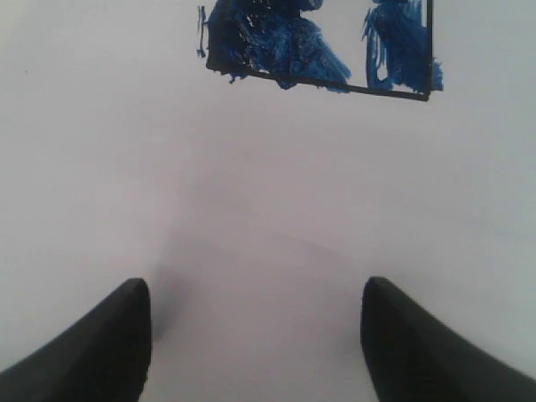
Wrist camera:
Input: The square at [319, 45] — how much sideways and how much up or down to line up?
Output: Move 2.4 centimeters right and 6.6 centimeters up.
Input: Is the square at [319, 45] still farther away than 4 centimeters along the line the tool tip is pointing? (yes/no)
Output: yes
